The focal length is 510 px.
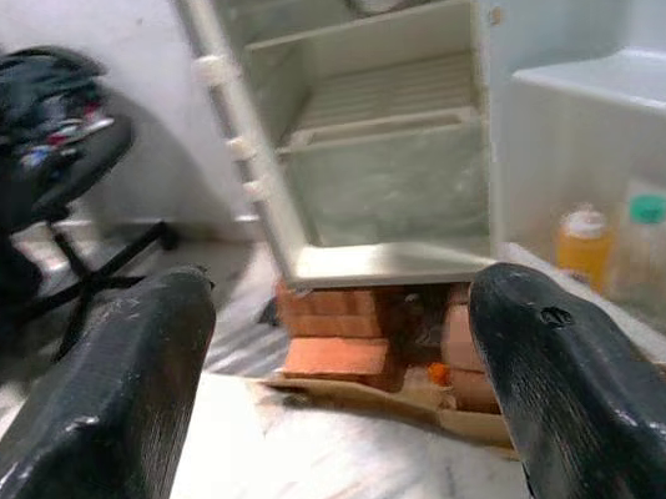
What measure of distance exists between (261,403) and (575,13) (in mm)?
871

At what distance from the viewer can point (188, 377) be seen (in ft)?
0.277

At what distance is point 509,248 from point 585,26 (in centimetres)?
26.5

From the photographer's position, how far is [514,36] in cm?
51.0

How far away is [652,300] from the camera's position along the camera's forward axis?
518 millimetres

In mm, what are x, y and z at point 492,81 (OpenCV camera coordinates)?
(166, -175, 536)

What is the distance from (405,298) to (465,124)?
0.425m

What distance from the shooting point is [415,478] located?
2.802 ft

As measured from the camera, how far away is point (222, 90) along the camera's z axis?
2.509 feet

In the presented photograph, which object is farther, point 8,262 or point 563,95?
point 8,262

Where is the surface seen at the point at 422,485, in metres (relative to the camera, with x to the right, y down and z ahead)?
(0.150, 0.398, 0.843)

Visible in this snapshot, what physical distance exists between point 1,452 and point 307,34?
2.652ft

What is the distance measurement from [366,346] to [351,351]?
3.2 centimetres

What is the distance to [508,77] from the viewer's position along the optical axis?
1.733 feet

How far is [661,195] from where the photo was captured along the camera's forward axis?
488mm

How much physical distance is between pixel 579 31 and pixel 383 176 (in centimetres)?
44.0

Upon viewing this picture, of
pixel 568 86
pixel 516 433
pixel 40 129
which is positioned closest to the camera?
pixel 516 433

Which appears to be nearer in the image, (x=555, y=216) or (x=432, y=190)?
(x=555, y=216)

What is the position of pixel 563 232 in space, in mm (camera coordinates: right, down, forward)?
(259, -19, 578)

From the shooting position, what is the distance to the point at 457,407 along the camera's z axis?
891 mm

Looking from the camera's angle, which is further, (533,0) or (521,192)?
(521,192)

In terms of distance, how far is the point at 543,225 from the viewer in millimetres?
613

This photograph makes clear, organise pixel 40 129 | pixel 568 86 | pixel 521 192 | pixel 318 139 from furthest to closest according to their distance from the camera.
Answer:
pixel 40 129 > pixel 318 139 > pixel 521 192 > pixel 568 86
